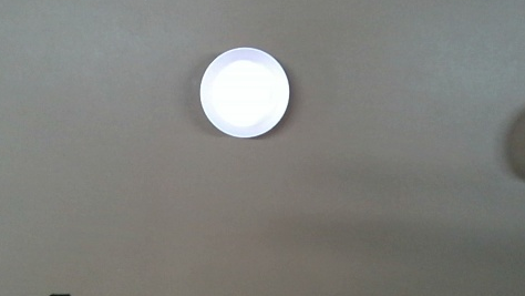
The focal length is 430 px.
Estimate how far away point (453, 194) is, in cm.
62.7
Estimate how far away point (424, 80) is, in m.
0.607
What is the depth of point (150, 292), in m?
0.670
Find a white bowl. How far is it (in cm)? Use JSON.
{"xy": [243, 84], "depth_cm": 61.4}
